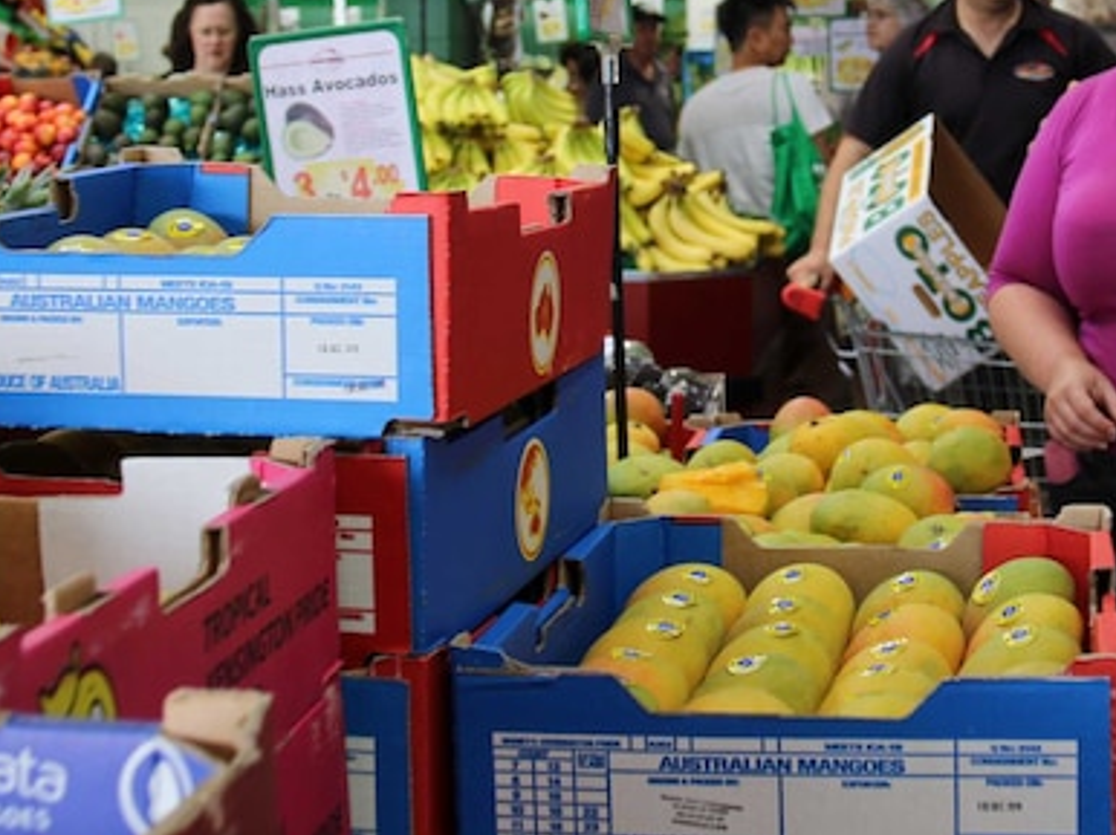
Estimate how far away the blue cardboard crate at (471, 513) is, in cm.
180.2
